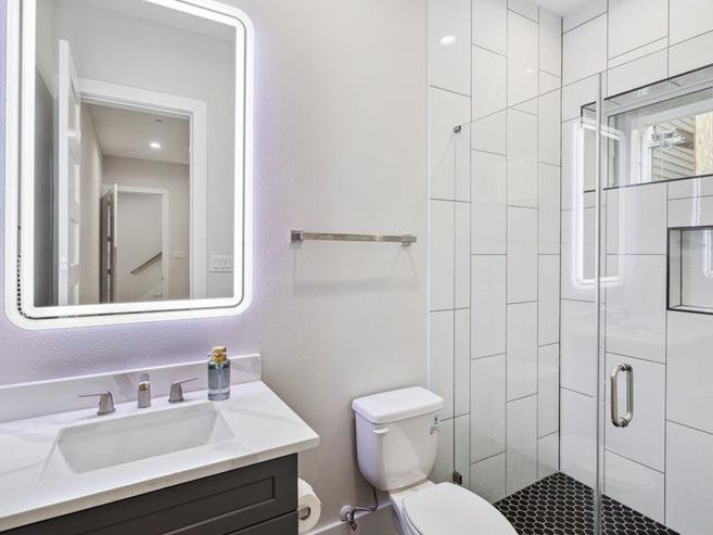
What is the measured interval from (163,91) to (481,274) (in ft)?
5.13

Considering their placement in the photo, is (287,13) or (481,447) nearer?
(287,13)

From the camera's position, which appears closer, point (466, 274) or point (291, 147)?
point (291, 147)

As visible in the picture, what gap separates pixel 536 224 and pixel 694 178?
62cm

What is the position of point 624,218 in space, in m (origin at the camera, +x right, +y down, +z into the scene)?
(1.16, -0.22, 1.83)

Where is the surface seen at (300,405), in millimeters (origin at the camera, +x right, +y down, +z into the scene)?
(-231, 549, 1616)

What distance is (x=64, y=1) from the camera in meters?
1.18

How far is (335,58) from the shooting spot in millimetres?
1661

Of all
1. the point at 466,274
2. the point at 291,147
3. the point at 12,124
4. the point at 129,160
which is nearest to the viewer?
the point at 12,124

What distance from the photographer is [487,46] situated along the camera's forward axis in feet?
6.97

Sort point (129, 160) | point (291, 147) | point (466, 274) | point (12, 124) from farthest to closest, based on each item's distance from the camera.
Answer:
1. point (466, 274)
2. point (291, 147)
3. point (129, 160)
4. point (12, 124)

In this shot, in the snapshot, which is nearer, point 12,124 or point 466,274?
point 12,124

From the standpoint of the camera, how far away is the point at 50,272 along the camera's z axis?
118 centimetres

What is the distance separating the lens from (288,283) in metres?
1.57

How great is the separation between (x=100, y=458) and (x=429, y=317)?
1405 millimetres

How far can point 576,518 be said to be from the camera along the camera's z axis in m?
1.88

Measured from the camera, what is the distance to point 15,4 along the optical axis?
1.10 metres

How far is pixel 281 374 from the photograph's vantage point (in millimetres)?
1570

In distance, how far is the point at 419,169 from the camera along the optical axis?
6.30 feet

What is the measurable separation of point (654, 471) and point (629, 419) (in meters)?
0.42

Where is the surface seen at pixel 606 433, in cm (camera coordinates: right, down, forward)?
(108, 72, 185)

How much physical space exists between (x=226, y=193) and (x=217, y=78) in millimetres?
421

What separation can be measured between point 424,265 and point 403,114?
0.71 metres
